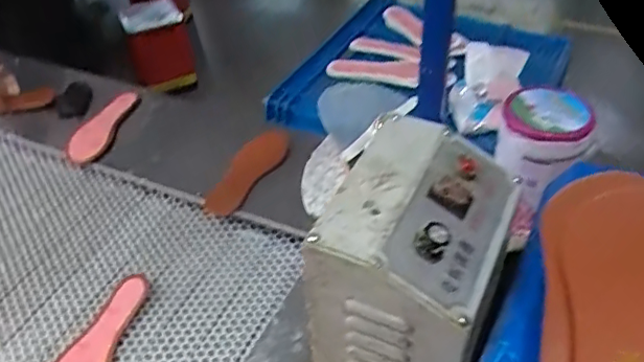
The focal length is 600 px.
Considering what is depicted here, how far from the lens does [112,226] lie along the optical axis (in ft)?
3.426

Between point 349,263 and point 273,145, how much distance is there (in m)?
0.668

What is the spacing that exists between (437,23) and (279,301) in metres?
0.467

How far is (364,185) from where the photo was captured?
0.511 meters

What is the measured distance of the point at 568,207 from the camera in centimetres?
46.2

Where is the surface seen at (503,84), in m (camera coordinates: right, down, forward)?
(0.330, -0.176, 1.083)

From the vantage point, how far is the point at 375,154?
1.779ft

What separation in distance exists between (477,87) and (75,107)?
78.7cm

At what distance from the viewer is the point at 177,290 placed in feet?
3.121

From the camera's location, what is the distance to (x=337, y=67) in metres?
1.256

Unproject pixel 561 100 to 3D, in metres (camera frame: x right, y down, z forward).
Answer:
(0.342, -0.114, 0.850)

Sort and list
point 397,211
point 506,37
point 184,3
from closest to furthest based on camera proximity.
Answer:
1. point 397,211
2. point 506,37
3. point 184,3

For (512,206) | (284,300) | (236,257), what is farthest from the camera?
(236,257)

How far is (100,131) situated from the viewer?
114.6cm

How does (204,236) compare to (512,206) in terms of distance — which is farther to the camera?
(204,236)

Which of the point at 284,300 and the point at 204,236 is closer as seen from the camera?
the point at 284,300

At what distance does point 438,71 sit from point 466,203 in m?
0.384

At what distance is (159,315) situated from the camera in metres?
0.916

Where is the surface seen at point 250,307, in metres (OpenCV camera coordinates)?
(-0.112, 0.198, 0.935)

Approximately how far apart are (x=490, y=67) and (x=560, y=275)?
2.341ft

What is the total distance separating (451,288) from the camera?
0.468m

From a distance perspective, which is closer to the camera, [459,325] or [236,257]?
[459,325]

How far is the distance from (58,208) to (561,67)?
1082 millimetres
